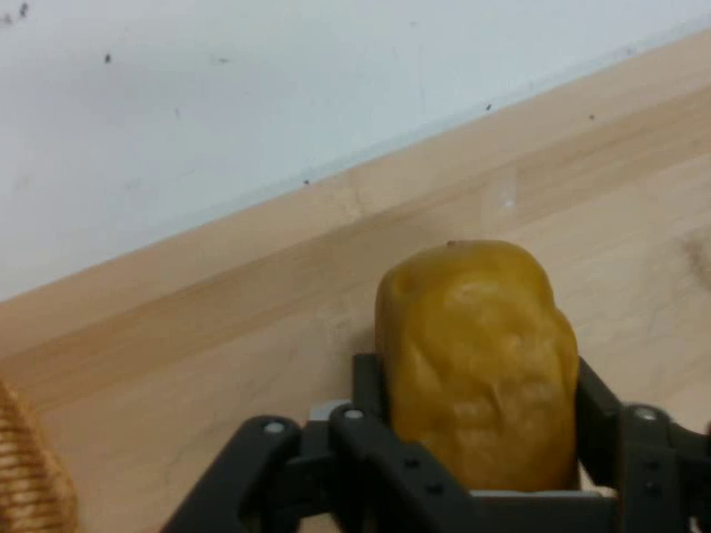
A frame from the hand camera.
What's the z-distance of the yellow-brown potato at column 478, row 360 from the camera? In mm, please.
147 millimetres.
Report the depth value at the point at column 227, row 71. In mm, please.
268 millimetres.
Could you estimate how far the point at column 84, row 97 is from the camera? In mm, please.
265 millimetres.
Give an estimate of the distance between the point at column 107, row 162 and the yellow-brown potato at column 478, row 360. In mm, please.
175 millimetres.
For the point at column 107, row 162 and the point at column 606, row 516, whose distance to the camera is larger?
The point at column 107, row 162.
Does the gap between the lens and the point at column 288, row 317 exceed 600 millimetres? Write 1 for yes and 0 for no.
0
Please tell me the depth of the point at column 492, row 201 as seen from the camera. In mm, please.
251 millimetres.
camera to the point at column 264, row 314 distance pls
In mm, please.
240 millimetres.
